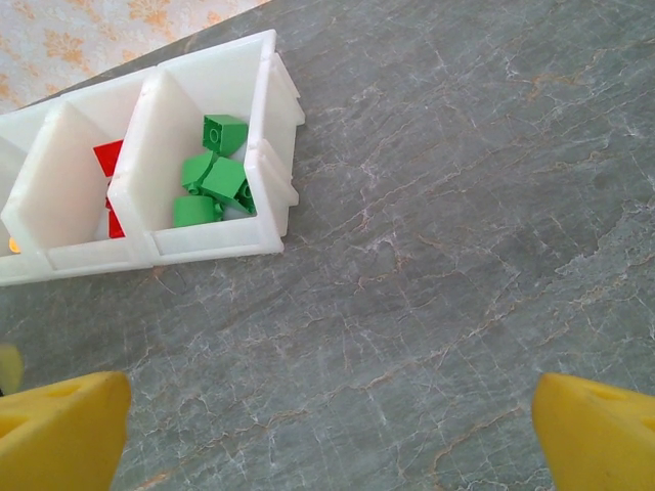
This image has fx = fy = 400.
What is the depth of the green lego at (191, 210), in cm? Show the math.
Actual size ≈ 3.4 cm
Opposite edges: (173, 212), (214, 208)
Size in pixels = √((214 - 173)² + (212 - 208)²) = 41 px
Depth = focal length × actual size / size in pixels = 400 × 3.4 / 41 = 33.2 cm
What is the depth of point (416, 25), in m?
0.390
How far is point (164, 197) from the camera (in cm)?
34.0
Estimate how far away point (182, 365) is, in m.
0.313
